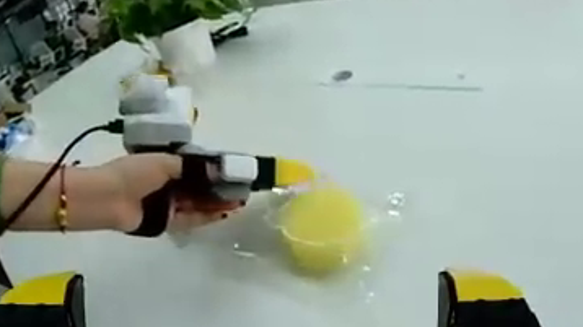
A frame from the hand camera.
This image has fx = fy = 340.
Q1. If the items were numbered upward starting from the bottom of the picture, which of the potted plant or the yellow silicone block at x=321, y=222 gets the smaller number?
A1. The yellow silicone block.

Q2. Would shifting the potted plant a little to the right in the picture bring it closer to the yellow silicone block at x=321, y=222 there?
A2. Yes.

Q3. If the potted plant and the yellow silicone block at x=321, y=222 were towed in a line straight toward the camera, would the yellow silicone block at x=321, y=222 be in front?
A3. Yes.

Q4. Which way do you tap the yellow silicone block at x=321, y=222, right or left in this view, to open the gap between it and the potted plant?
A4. Right.

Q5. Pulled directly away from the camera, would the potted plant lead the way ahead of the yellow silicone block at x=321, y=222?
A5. Yes.

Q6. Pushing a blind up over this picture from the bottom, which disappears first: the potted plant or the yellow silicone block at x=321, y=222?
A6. The yellow silicone block.

